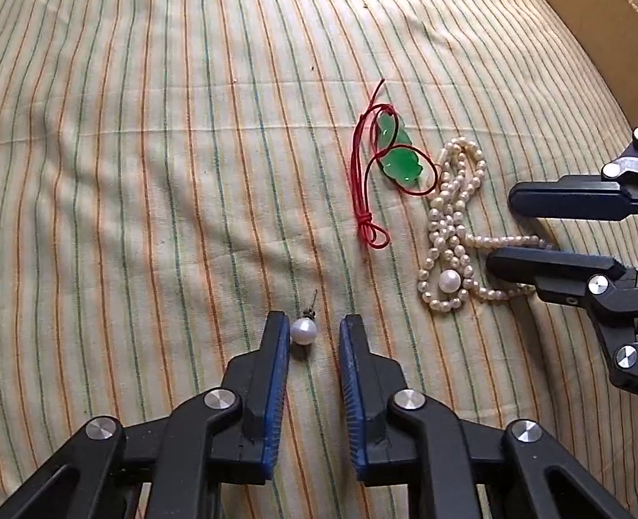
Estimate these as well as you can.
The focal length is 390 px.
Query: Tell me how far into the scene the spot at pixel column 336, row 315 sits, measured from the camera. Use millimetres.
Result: Around 129 millimetres.
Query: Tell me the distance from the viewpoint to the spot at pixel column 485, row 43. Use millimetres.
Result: Maybe 180 millimetres.
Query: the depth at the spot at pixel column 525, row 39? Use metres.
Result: 0.191 metres, roughly.
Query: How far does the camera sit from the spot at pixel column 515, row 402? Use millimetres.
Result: 131 millimetres.
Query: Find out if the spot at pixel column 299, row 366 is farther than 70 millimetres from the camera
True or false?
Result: True.
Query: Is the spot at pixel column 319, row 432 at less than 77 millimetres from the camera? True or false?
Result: False.
